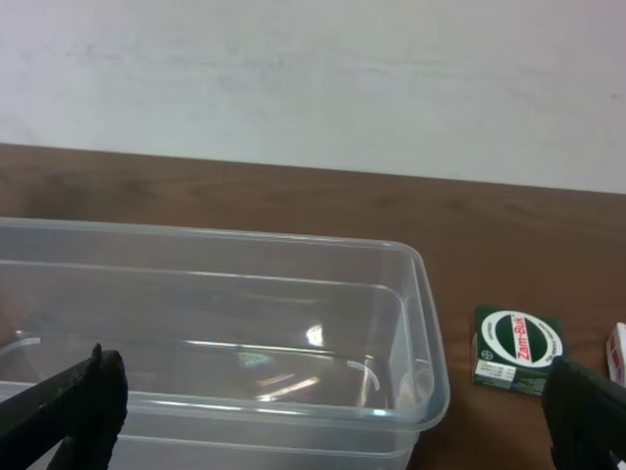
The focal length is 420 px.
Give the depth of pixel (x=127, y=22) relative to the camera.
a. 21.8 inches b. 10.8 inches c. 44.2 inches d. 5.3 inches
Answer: a
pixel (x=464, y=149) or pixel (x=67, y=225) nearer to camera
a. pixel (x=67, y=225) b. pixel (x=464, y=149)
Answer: a
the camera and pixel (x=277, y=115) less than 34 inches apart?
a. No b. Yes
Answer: b
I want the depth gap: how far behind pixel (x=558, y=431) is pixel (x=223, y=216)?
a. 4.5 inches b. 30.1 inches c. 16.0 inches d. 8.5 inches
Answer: c
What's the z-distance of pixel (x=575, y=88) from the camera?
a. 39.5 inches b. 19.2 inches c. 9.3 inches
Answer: b
